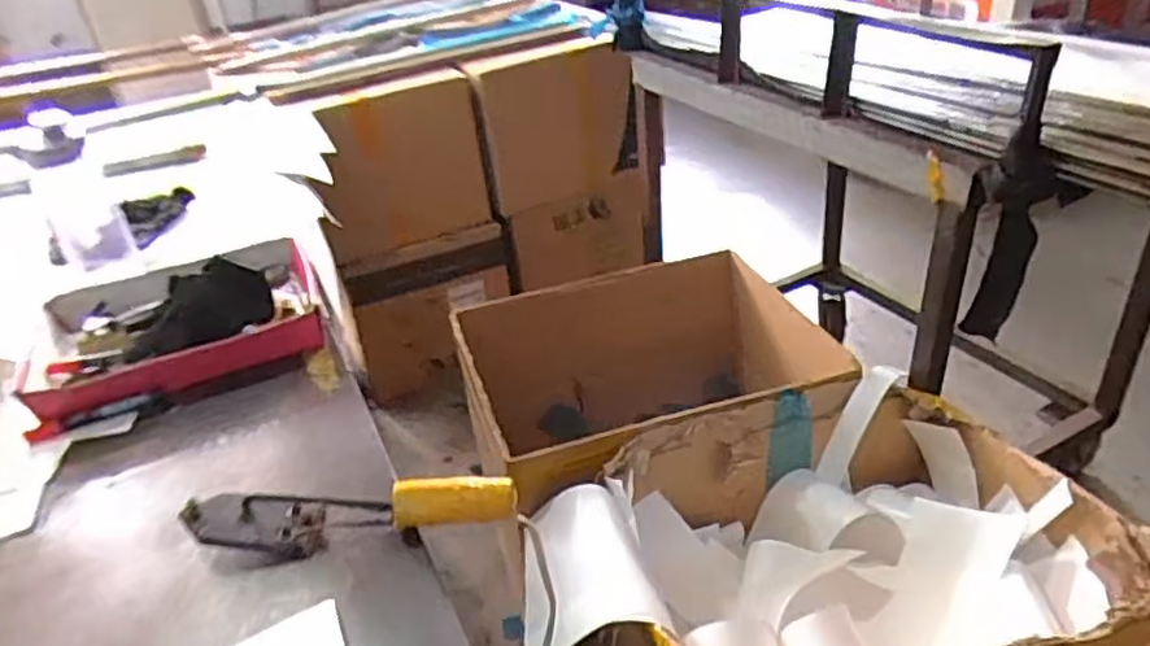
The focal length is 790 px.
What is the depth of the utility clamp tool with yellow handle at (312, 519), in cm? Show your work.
Endpoints: (190, 532), (516, 506)
Physical size ≈ 26.6 cm
Size in the image = √((516 − 190)² + (532 − 506)²) = 327 px
Distance = focal length × physical size ÷ size in the image = 790 × 26.6 ÷ 327 = 64.3 cm
